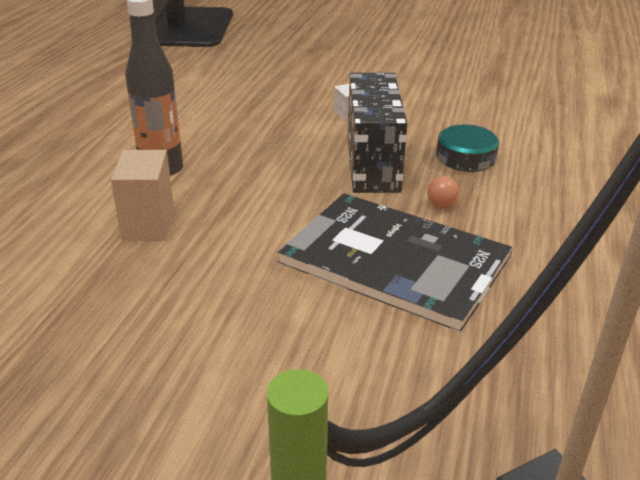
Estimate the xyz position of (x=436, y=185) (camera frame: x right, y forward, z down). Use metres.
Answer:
(0.145, 0.902, -0.068)

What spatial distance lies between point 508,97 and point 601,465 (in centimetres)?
74.6

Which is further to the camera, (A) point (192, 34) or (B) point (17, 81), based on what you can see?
(A) point (192, 34)

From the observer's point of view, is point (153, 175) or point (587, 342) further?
point (153, 175)

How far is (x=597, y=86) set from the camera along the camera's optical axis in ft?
4.102

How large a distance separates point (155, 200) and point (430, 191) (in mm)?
336

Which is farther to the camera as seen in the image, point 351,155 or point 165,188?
point 351,155

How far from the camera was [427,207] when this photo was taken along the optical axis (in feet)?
3.034

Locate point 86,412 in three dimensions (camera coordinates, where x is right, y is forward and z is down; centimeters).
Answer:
(-20.6, 64.1, 15.3)

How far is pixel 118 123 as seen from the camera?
3.657 ft

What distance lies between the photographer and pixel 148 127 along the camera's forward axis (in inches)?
36.91

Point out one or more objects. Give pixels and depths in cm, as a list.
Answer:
- monitor (190, 24): 146.5 cm

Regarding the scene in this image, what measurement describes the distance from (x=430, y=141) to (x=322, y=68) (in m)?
0.324

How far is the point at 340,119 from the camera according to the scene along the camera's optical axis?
3.719 ft

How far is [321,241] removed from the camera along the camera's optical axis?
83.5 cm

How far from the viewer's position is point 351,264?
31.47 inches

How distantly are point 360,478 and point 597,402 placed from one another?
0.664 ft

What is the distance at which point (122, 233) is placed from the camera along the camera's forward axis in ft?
2.789
